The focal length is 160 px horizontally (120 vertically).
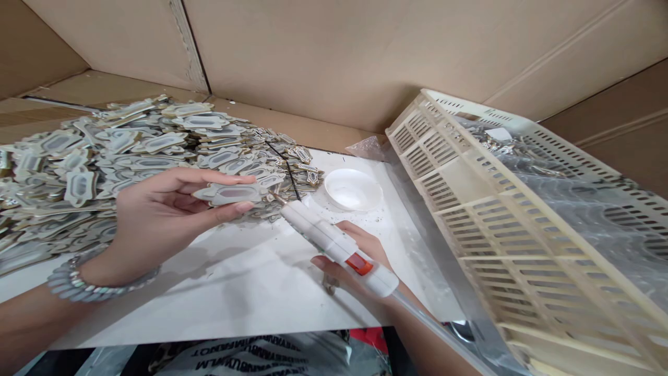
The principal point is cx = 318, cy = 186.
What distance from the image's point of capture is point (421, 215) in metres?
0.363

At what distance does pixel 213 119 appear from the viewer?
0.719 feet

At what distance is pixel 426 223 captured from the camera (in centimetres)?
35.0

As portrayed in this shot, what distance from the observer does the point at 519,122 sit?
441mm

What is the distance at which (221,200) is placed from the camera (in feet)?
0.420

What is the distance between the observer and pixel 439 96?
1.234 feet

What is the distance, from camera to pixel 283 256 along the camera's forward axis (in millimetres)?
237

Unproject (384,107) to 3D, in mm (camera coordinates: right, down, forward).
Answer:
(183, -292, 457)

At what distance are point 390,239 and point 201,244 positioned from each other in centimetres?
30.2

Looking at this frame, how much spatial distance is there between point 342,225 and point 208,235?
187mm

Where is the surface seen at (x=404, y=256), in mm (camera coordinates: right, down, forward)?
(150, 163, 286)

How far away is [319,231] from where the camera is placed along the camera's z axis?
123mm

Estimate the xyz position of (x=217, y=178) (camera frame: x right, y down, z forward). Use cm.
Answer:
(-7.6, -0.8, 12.3)

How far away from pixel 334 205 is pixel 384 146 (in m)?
0.303

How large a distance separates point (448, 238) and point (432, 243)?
0.060m

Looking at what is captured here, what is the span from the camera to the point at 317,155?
1.314ft

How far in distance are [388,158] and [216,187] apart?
1.449 ft

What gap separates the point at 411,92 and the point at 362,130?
16.7 cm
